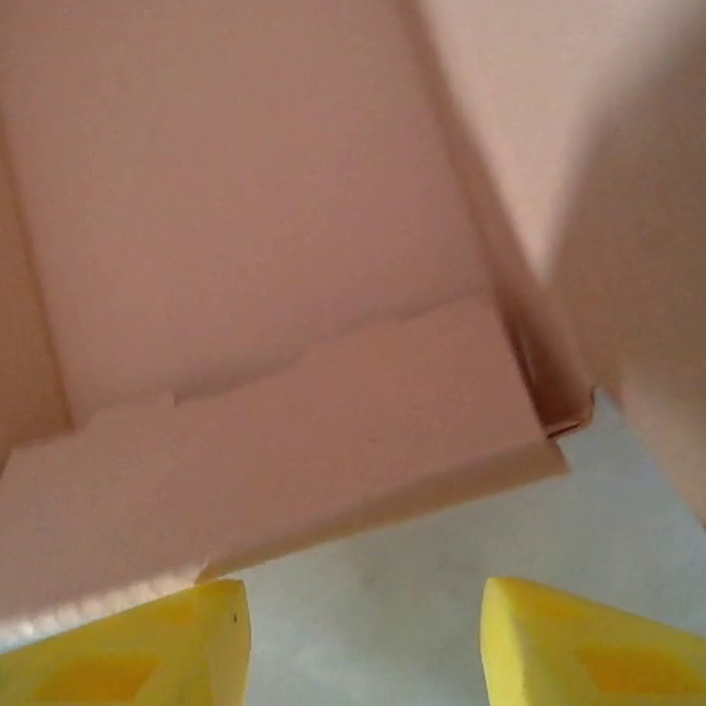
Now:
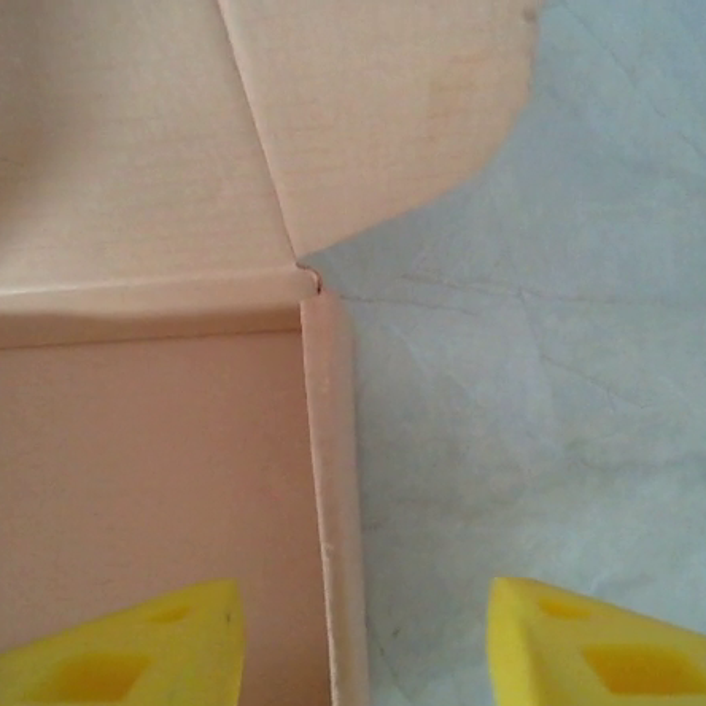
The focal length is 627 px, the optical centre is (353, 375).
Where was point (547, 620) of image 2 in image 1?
on the gripper
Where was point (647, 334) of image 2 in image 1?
out of view
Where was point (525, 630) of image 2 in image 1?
on the gripper
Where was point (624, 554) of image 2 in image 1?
out of view
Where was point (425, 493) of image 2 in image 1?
out of view
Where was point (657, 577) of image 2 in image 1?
out of view
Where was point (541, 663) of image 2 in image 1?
on the gripper
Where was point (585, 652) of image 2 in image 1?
on the gripper
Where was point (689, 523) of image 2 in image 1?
out of view
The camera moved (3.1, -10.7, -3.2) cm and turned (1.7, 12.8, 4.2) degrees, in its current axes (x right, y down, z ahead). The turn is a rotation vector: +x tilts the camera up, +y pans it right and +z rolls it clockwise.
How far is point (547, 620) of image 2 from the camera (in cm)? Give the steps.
Match in image 1: it moves with the camera, so can't triangulate
Estimated depth ≈ 7.5 cm
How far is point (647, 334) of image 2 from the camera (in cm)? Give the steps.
Match in image 1: out of view, so can't triangulate
Estimated depth ≈ 15.2 cm
